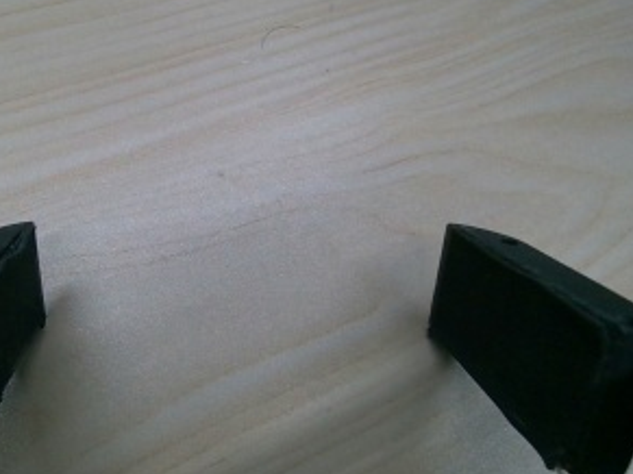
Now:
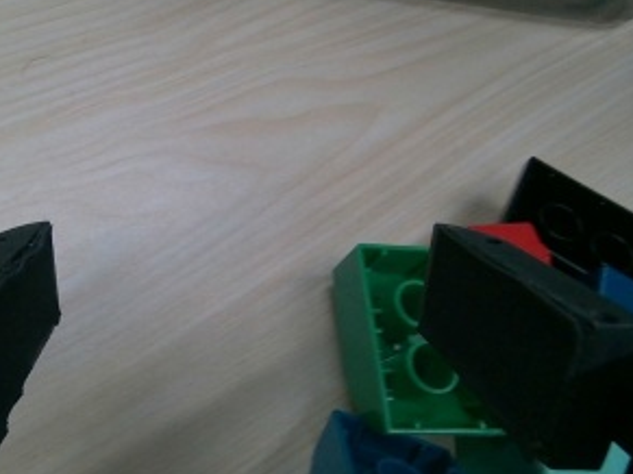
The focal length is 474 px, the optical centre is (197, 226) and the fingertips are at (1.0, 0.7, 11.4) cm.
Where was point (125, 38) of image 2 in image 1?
[381, 6]
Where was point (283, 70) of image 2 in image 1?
[600, 49]
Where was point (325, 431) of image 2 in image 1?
out of view
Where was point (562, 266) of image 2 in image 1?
out of view
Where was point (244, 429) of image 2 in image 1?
out of view
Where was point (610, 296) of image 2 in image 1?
out of view
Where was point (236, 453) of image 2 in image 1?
out of view
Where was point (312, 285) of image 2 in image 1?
out of view
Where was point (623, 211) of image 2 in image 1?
out of view
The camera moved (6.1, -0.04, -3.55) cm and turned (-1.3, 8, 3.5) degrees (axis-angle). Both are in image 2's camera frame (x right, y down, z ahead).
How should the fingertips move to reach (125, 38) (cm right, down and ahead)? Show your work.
In image 1: (381, 6)
Lens distortion: small
Corrected for the turn = (381, 6) rotated by (1.3, -8, -3.5) degrees = (296, -6)
Disparity in x = 296 - 125 = 171 px
Pixels from centre = 296 - 197 = 99 px
Depth = (focal length * move right - pixels from centre * move ahead) / disparity = (474 * 6.1 - 99 * (-3.55)) / 171 = (2891.4 - (-351.45)) / 171 = 3242.85 / 171 = 19.0 cm
Right of the camera = (x - centre x) * depth / focal length = (125 - 197) * 19.0 / 474 = -2.9 cm
Down from the camera = (y - centre y) * depth / focal length = (38 - 226) * 19.0 / 474 = -7.5 cm
From the fingertips = (right, down, depth) - fingertips = (-2.9, -7.5, 19.0) - (1.0, 0.7, 11.4) = (-3.9, -8.2, 7.6) cm
Between the fingers? no
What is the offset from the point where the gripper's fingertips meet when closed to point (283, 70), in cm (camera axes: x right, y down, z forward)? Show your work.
In image 1: (600, 49)
Lens distortion: small
Corrected for the turn = (600, 49) rotated by (1.3, -8, -3.5) degrees = (490, 34)
Disparity in x = 490 - 283 = 207 px
Pixels from centre = 490 - 197 = 293 px
Depth = (focal length * move right - pixels from centre * move ahead) / disparity = (474 * 6.1 - 293 * (-3.55)) / 207 = (2891.4 - (-1040.15)) / 207 = 3931.55 / 207 = 19.0 cm
Right of the camera = (x - centre x) * depth / focal length = (283 - 197) * 19.0 / 474 = 3.4 cm
Down from the camera = (y - centre y) * depth / focal length = (70 - 226) * 19.0 / 474 = -6.3 cm
From the fingertips = (right, down, depth) - fingertips = (3.4, -6.3, 19.0) - (1.0, 0.7, 11.4) = (2.4, -7.0, 7.6) cm
Between the fingers? no
